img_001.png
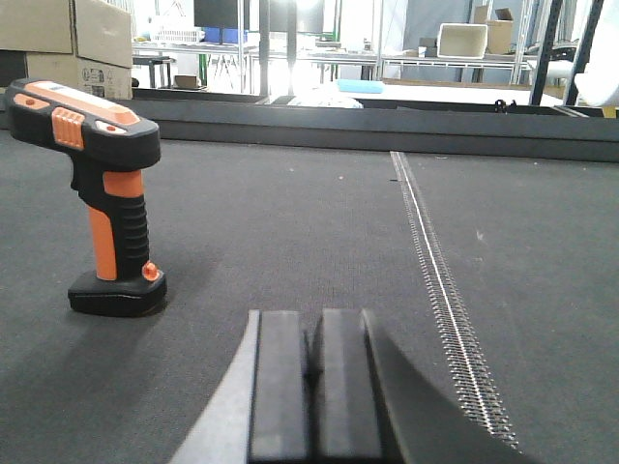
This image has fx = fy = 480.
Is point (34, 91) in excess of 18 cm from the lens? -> yes
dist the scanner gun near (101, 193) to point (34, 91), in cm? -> approx. 8.4 cm
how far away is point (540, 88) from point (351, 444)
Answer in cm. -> approx. 210.1 cm
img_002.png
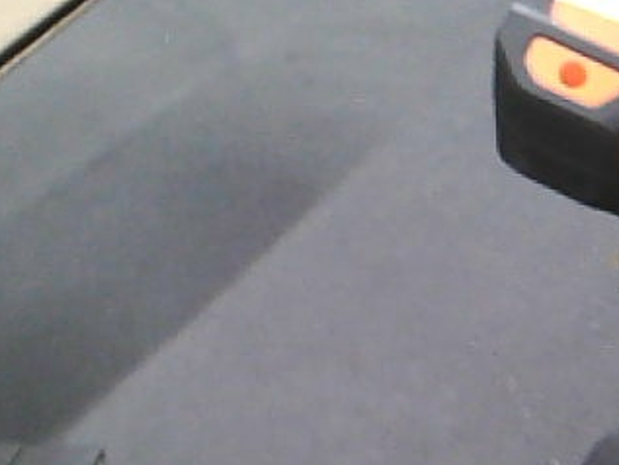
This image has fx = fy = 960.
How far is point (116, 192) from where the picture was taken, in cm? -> approx. 54.4 cm
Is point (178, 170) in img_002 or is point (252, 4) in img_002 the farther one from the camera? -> point (252, 4) in img_002
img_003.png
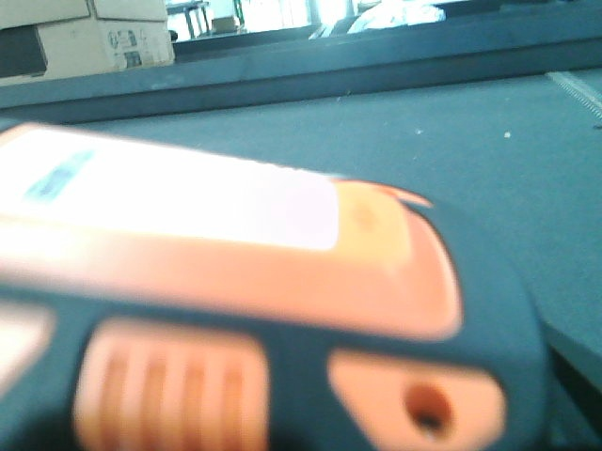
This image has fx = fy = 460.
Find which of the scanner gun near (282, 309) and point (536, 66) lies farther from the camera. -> point (536, 66)
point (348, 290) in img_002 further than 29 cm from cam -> yes
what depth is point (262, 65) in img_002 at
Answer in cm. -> approx. 65.0 cm
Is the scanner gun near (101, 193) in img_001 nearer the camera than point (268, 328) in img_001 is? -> no
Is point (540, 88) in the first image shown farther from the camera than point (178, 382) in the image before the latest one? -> yes
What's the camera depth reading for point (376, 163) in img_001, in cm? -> approx. 88.8 cm
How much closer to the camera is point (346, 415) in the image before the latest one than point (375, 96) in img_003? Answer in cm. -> 31.6 cm
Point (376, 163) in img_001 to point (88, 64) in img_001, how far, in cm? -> approx. 66.7 cm
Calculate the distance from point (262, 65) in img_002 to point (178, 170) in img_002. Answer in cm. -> approx. 12.9 cm
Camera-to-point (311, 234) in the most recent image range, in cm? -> approx. 7.0 cm
